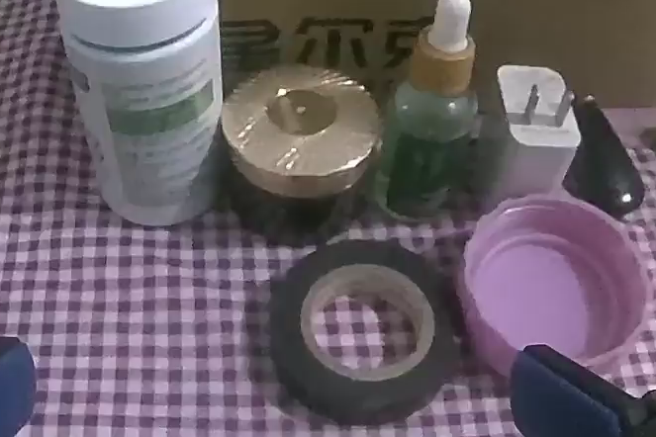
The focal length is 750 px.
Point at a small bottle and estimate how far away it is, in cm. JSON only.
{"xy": [431, 115], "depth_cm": 24.3}
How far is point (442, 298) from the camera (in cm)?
24.6
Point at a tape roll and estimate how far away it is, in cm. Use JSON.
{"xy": [355, 395], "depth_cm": 22.3}
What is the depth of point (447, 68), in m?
0.231
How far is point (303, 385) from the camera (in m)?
0.226
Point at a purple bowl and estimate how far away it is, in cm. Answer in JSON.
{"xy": [553, 271], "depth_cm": 26.5}
